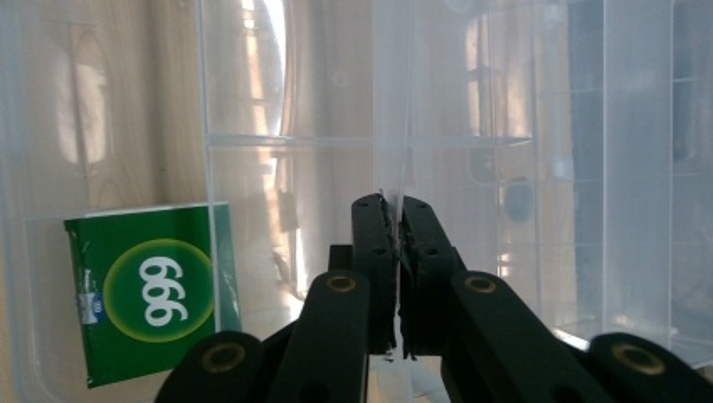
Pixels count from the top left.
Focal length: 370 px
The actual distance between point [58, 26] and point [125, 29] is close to 4 centimeters.
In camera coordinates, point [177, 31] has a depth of 24 centimeters.
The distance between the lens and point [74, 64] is 23 centimeters.
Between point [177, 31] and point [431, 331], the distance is 26 centimeters.
